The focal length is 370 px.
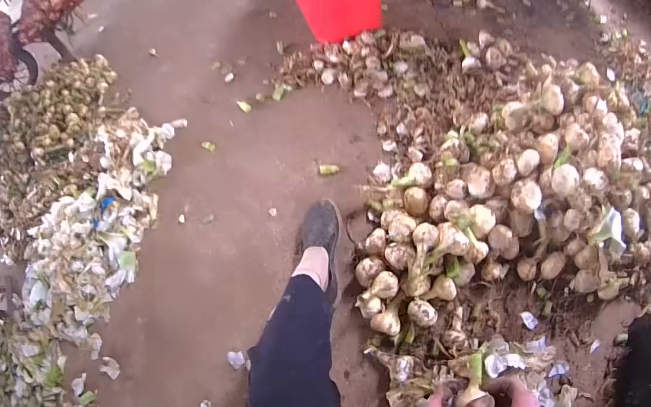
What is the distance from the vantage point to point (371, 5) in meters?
0.971

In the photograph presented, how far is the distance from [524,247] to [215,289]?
0.713m

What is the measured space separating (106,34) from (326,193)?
5.522ft

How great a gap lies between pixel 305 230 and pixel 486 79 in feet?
2.072

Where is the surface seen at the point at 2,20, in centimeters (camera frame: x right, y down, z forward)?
(-177.6, -105.7, 124.0)

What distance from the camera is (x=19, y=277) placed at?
3.248ft

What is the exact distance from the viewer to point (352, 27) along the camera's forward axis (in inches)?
40.18

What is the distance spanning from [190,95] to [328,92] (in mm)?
490

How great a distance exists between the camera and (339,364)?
2.292 ft

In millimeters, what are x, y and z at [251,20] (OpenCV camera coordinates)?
(-275, -723, 1290)

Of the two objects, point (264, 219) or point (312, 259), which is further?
point (264, 219)

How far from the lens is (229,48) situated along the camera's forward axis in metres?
1.218

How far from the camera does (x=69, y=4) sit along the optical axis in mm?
1169

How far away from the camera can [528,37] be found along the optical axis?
3.134 ft

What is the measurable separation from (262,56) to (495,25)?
797 mm

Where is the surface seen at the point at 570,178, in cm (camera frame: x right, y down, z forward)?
(45.8, -4.3, 56.3)

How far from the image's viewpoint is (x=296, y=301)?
576mm

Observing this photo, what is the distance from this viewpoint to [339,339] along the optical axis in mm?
729

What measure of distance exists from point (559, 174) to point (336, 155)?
0.535m
